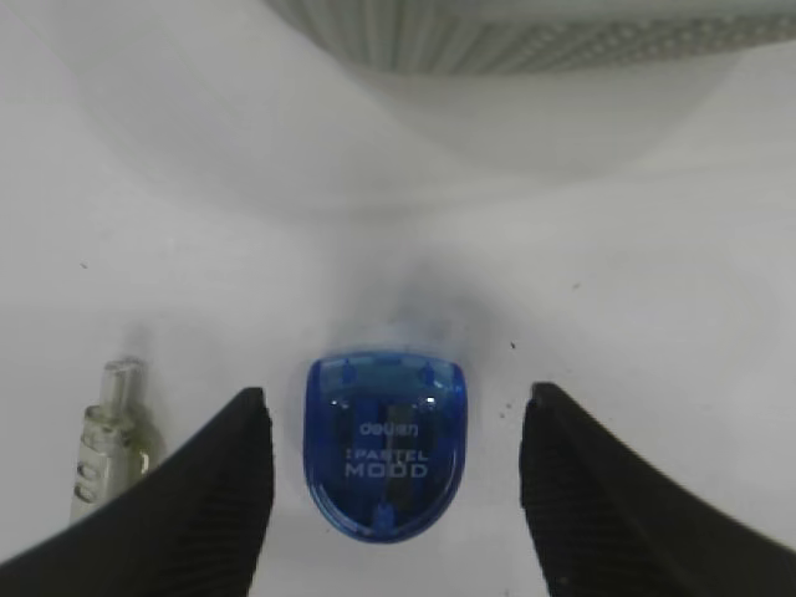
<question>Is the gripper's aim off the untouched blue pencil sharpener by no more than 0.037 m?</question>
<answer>yes</answer>
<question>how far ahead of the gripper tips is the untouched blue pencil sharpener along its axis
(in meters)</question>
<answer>about 0.007 m</answer>
